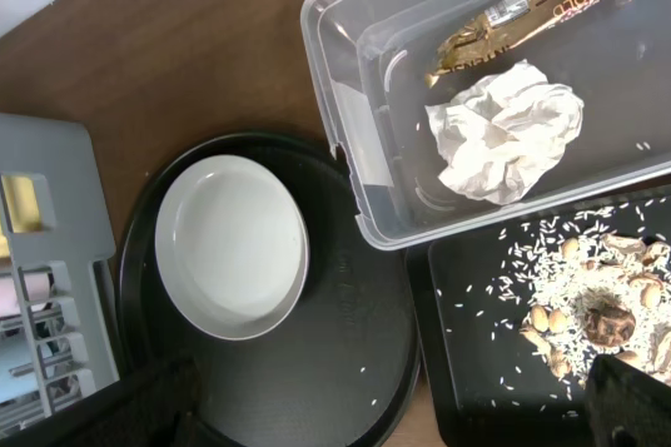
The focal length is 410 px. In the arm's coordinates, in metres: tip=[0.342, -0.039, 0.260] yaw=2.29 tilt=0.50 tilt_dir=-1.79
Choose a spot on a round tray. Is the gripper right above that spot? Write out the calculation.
Round tray: at (309, 386)
Spot straight below the gripper: (486, 256)
Error right in the image ≈ -0.173 m
Error up in the image ≈ -0.140 m
Image right, in the arm's axes = (cos(yaw), sin(yaw)) = (cos(2.29), sin(2.29)) = (-0.659, 0.752)
Image up, in the arm's axes = (-sin(yaw), cos(yaw)) = (-0.752, -0.659)
Move = error right * image right + error up * image up = -0.173 * (-0.659, 0.752) + (-0.140) * (-0.752, -0.659) = (0.219, -0.038) m
Goal = tip + move = (0.342, -0.039) + (0.219, -0.038) = (0.561, -0.077) m
Distance to move = sqrt(0.219^2 + (-0.038)^2) = 0.222 m
Lined up (within 0.02 m)? 0.222 >= 0.02, so no
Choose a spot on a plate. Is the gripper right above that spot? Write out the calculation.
Plate: at (232, 237)
Spot straight below the gripper: (486, 256)
Error right in the image ≈ -0.262 m
Error up in the image ≈ 0.009 m
Image right, in the arm's axes = (cos(yaw), sin(yaw)) = (cos(2.29), sin(2.29)) = (-0.659, 0.752)
Image up, in the arm's axes = (-sin(yaw), cos(yaw)) = (-0.752, -0.659)
Move = error right * image right + error up * image up = -0.262 * (-0.659, 0.752) + 0.009 * (-0.752, -0.659) = (0.166, -0.203) m
Goal = tip + move = (0.342, -0.039) + (0.166, -0.203) = (0.508, -0.242) m
Distance to move = sqrt(0.166^2 + (-0.203)^2) = 0.262 m
Lined up (within 0.02 m)? 0.262 >= 0.02, so no
